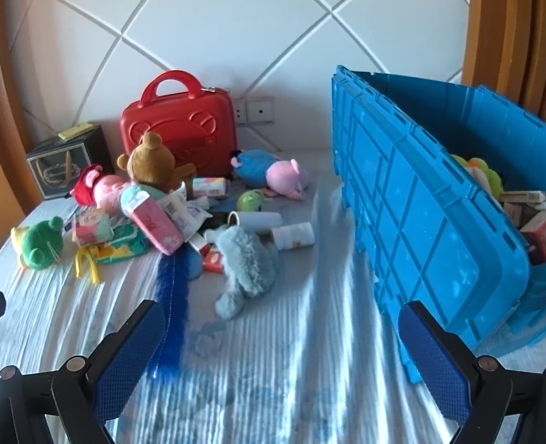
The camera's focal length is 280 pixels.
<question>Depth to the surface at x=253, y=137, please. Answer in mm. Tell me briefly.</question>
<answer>Close to 838 millimetres.</answer>
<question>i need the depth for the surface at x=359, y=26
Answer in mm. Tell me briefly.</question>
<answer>627 millimetres, roughly.</answer>
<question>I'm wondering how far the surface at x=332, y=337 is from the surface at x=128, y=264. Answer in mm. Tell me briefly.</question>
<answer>Around 415 millimetres, point to point.</answer>
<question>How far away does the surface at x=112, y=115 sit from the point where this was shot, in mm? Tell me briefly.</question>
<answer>Depth: 743 millimetres.</answer>
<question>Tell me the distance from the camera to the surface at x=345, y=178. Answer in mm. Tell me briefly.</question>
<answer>About 496 millimetres from the camera.</answer>
